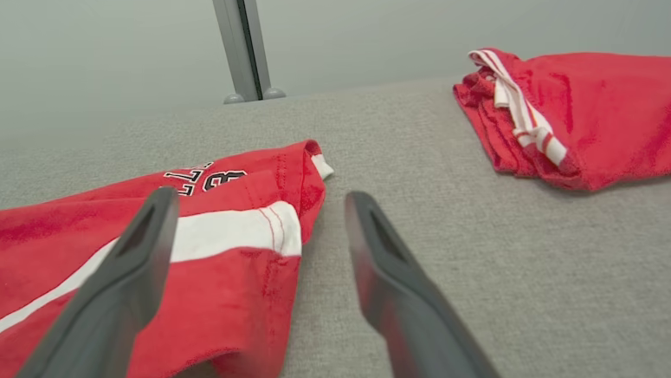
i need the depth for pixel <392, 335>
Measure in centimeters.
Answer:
I'd say 8.1 centimeters.
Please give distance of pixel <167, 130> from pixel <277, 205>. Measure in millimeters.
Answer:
It's about 227 millimeters.
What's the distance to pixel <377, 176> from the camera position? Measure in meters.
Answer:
Its depth is about 0.295 meters.
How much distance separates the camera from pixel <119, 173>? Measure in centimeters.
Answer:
About 32.6 centimeters from the camera.
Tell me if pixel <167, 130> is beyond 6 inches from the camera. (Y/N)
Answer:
Y.
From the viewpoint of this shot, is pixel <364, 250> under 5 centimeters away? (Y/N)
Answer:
N.
